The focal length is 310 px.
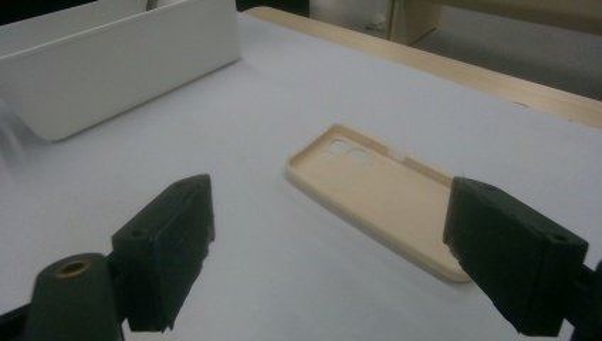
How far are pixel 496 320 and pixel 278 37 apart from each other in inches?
17.53

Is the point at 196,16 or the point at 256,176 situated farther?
the point at 196,16

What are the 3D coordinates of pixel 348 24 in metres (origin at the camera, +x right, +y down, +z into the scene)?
(0.334, -1.011, 2.141)

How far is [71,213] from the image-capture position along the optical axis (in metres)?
0.257

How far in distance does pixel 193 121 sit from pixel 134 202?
0.115 metres

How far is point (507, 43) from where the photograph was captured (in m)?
1.894

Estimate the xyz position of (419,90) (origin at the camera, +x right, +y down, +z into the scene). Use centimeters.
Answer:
(13.8, -9.3, 35.7)

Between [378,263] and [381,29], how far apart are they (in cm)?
218.2

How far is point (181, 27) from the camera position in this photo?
352 millimetres

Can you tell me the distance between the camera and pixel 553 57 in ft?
5.695

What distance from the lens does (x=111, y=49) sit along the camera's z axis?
0.313 m

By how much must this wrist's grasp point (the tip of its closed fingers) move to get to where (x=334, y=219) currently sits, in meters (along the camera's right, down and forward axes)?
(0.017, 0.031, 0.125)

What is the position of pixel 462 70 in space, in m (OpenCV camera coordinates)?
(0.223, -0.138, 0.423)

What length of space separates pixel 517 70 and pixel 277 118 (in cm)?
186.6

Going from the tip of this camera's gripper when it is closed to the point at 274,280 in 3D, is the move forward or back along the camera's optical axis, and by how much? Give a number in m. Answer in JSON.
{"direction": "forward", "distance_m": 0.094}

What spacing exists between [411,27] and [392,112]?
179.6 cm

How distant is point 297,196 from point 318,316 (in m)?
0.096

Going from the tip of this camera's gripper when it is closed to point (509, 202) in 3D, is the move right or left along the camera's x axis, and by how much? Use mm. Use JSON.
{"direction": "right", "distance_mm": 44}

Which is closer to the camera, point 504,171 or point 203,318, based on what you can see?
point 203,318

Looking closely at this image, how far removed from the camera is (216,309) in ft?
0.640

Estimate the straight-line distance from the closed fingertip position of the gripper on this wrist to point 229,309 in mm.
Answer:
128

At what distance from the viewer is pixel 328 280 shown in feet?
0.668

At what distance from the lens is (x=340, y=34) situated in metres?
0.534

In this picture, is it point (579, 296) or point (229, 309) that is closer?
point (579, 296)

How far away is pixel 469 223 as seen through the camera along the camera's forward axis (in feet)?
0.282

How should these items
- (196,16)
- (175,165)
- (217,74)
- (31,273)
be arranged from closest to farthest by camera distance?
(31,273), (175,165), (196,16), (217,74)

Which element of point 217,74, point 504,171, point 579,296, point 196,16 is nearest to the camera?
point 579,296
